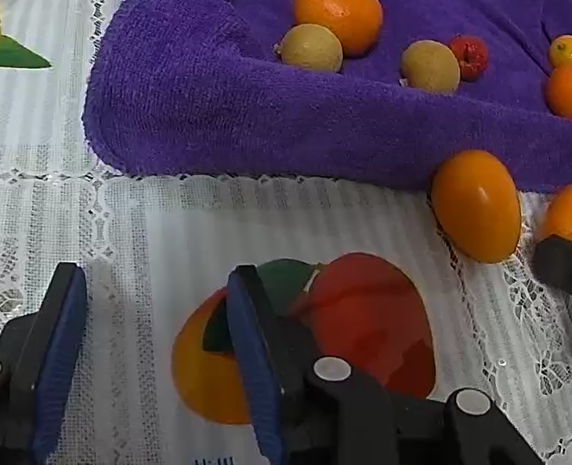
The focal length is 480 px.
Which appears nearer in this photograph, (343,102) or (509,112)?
(343,102)

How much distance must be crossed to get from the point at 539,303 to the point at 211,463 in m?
0.141

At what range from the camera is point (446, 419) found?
0.259ft

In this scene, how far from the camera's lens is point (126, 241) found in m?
0.133

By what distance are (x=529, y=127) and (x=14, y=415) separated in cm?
19.2

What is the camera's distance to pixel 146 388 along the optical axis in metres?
0.115

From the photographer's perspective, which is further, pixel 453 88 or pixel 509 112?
pixel 453 88

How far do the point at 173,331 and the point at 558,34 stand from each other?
14.43 inches

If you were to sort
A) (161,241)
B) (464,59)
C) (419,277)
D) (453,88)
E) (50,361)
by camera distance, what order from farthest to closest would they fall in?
1. (464,59)
2. (453,88)
3. (419,277)
4. (161,241)
5. (50,361)

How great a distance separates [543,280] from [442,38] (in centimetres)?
14.6

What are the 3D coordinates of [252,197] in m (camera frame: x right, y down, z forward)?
(-0.011, -0.011, 0.156)

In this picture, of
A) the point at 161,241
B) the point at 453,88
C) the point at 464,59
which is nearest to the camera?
the point at 161,241

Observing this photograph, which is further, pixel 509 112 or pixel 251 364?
pixel 509 112

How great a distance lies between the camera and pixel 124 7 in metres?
0.125

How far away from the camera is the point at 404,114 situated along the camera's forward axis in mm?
154

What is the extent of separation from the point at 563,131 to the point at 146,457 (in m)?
0.197

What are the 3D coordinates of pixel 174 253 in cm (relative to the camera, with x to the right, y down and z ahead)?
(-3.2, 0.6, 13.6)

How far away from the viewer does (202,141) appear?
14.2 cm

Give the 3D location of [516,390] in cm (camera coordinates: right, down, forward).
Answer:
(8.6, 5.8, 15.4)

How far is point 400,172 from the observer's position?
0.563ft

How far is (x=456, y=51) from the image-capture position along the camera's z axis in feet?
0.725

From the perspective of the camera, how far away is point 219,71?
0.127m

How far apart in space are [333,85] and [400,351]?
0.084 metres
